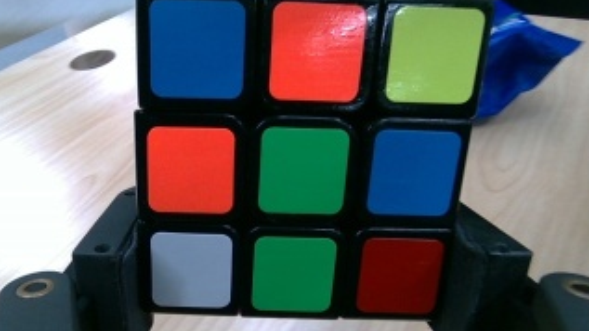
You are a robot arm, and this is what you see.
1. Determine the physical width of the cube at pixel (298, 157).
Approx. 1.7 centimetres
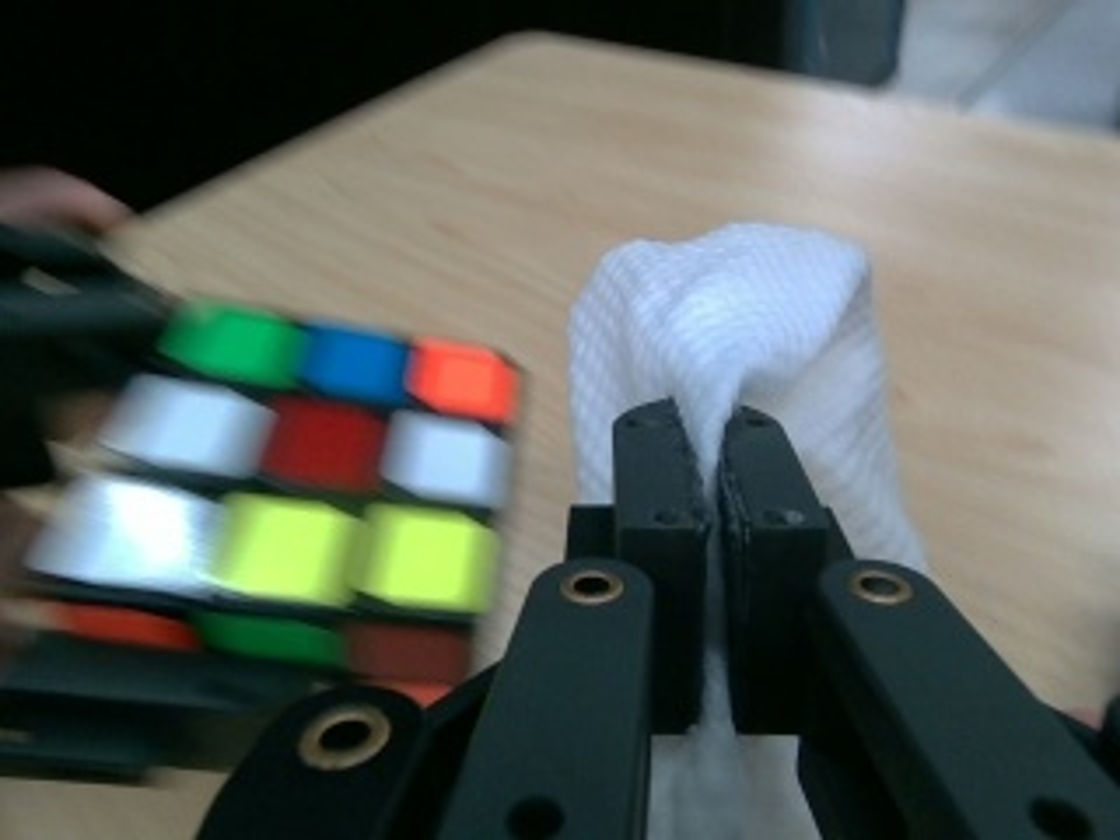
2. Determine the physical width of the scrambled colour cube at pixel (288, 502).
Approx. 5.5 centimetres
